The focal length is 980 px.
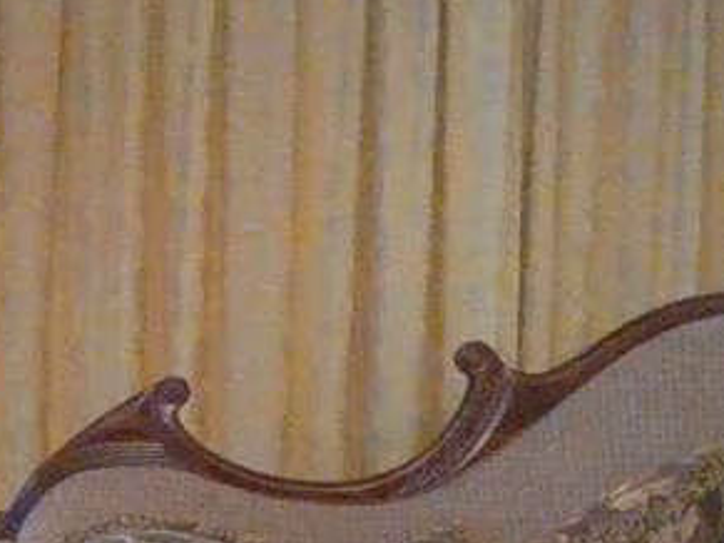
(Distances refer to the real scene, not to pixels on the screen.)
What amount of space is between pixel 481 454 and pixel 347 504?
0.27 meters

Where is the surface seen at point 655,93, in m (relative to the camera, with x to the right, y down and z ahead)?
(0.672, -0.404, 2.491)

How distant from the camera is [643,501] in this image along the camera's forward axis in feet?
5.31

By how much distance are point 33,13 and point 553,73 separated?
1210 millimetres

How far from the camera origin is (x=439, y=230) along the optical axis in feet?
7.71

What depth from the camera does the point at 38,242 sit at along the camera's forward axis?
2240mm

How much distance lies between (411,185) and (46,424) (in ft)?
3.35

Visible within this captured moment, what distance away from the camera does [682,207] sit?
247.7cm

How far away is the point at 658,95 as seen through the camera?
2.49 meters

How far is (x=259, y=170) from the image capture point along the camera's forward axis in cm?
230.7

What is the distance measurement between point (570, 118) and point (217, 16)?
2.803 ft

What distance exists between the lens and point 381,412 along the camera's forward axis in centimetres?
229.9

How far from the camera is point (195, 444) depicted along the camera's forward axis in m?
1.74

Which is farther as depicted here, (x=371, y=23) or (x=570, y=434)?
(x=371, y=23)

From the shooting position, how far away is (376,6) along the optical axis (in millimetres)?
2374

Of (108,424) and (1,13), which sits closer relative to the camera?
(108,424)

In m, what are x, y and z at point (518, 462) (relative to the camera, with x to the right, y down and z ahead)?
(0.281, 0.348, 1.811)

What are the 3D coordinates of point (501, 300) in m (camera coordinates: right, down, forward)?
(0.314, 0.072, 2.346)

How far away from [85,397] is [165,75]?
76.6 cm

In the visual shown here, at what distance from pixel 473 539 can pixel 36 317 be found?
1149 mm
